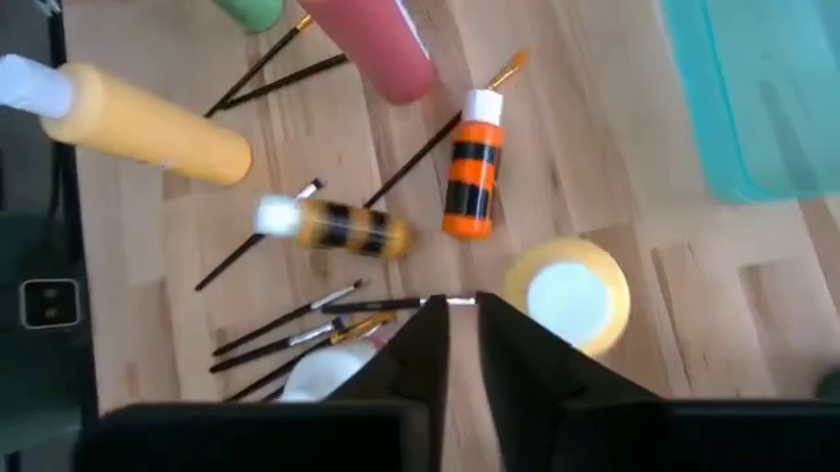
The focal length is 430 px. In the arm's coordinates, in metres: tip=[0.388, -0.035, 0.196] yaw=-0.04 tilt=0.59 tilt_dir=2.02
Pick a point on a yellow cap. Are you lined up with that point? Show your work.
Yellow cap: pixel (568, 295)
Where the gripper would land: (529, 303)
Offset right in the image: about 0.024 m
Offset up in the image: about 0.004 m
Image right, in the arm's axes = (cos(yaw), sin(yaw)) = (cos(-0.04), sin(-0.04)) = (0.999, -0.040)
Image up, in the arm's axes = (-sin(yaw), cos(yaw)) = (0.040, 0.999)
Move = offset right * image right + offset up * image up = 0.024 * (0.999, -0.040) + 0.004 * (0.040, 0.999) = (0.024, 0.003) m
New position = tip + move = (0.388, -0.035) + (0.024, 0.003) = (0.412, -0.032) m
Distance to move = sqrt(0.024^2 + 0.003^2) = 0.024 m
Lined up (within 0.02 m)? 0.024 >= 0.02, so no
